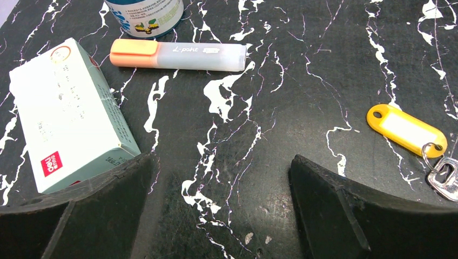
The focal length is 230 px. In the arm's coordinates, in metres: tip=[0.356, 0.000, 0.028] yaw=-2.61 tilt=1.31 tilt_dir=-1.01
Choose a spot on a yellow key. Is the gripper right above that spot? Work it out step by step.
Yellow key: at (391, 122)
Where the gripper would land: (223, 165)
Error right in the image ≈ 0.114 m
Error up in the image ≈ 0.025 m
Image right, in the arm's axes = (cos(yaw), sin(yaw)) = (cos(-2.61), sin(-2.61)) = (-0.862, -0.507)
Image up, in the arm's axes = (-sin(yaw), cos(yaw)) = (0.507, -0.862)
Move = error right × image right + error up × image up = 0.114 × (-0.862, -0.507) + 0.025 × (0.507, -0.862) = (-0.086, -0.079) m
New position = tip + move = (0.356, 0.000) + (-0.086, -0.079) = (0.270, -0.079) m
Distance to move = √((-0.086)² + (-0.079)²) = 0.117 m
Lined up (within 0.02 m)? 0.117 ≥ 0.02, so no
